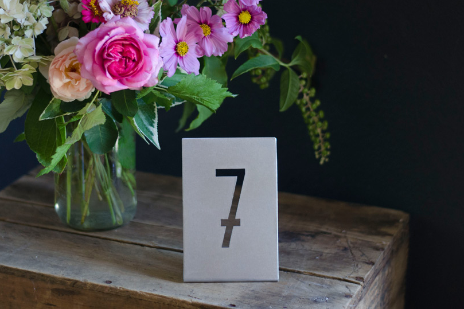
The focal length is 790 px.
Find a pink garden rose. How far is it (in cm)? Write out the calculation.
Position in the image: (120, 56)
Opposite edges: (75, 50), (162, 63)
Size in pixels = √((162 − 75)² + (63 − 50)²) = 88 px
Real size ≈ 8.6 cm
Depth = focal length × real size / size in pixels = 790 × 8.6 / 88 = 77.2 cm
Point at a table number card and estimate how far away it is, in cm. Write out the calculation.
Position in the image: (230, 210)
Opposite edges: (229, 137), (232, 281)
Size in pixels = √((232 − 229)² + (281 − 137)²) = 144 px
Real size ≈ 15.8 cm
Depth = focal length × real size / size in pixels = 790 × 15.8 / 144 = 86.7 cm
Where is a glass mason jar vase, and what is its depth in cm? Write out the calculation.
Position in the image: (97, 187)
Opposite edges: (72, 227), (133, 133)
Size in pixels = √((133 − 72)² + (227 − 133)²) = 112 px
Real size ≈ 13.8 cm
Depth = focal length × real size / size in pixels = 790 × 13.8 / 112 = 97.3 cm
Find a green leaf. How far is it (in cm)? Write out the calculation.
Position in the image: (41, 129)
Opposite edges: (38, 90), (44, 165)
Size in pixels = √((44 − 38)² + (165 − 90)²) = 75 px
Real size ≈ 8.1 cm
Depth = focal length × real size / size in pixels = 790 × 8.1 / 75 = 85.3 cm
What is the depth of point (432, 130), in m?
1.02
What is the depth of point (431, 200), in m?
1.04
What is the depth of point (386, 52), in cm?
102.3
